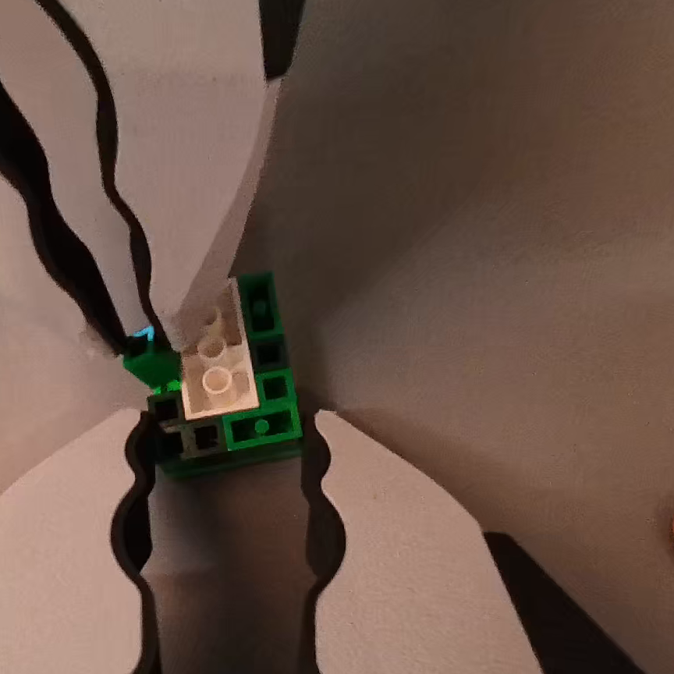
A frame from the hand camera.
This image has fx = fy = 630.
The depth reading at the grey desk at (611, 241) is one hundred seventy millimetres.
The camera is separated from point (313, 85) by one hundred ninety-three millimetres.
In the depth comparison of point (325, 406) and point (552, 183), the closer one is point (325, 406).
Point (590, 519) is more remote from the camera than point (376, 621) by sixty-four millimetres.
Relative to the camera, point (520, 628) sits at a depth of seventy-eight millimetres.
